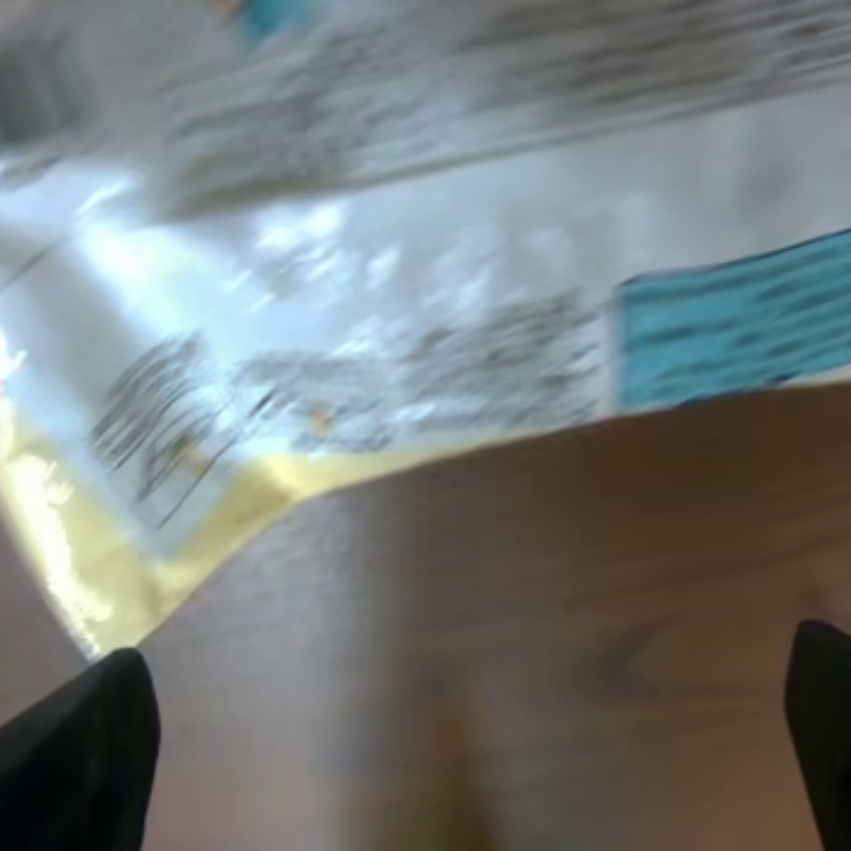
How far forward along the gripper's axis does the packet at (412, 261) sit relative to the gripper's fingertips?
4.3in.

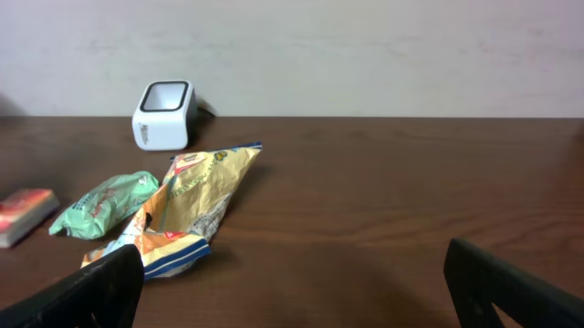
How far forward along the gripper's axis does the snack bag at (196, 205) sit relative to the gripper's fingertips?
8.4in.

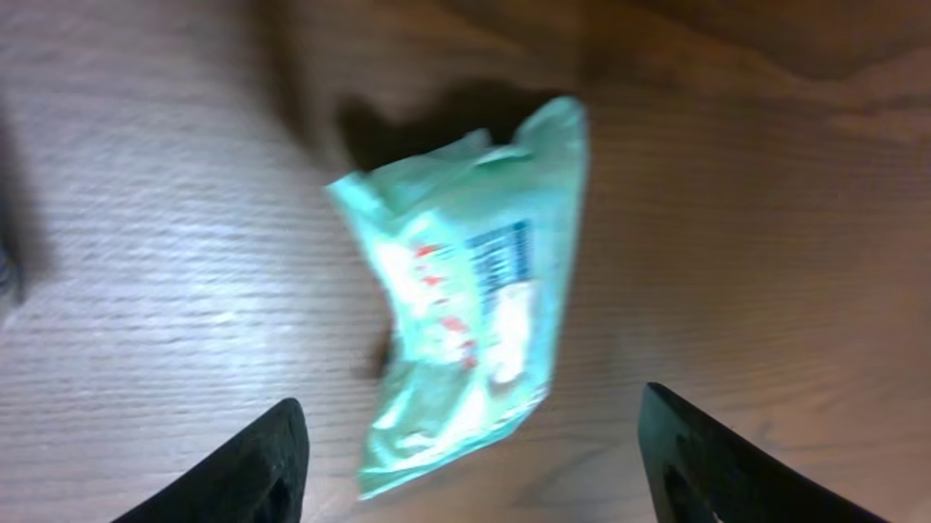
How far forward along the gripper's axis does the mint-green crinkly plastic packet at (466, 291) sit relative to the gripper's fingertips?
1.6in.

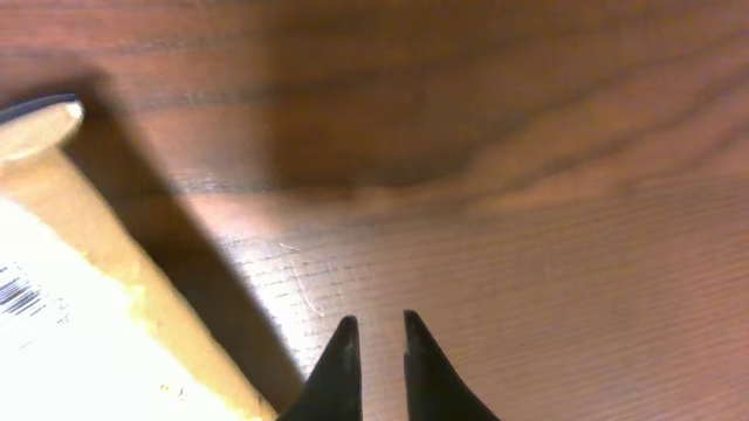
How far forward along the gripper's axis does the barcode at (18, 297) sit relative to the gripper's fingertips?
0.7in.

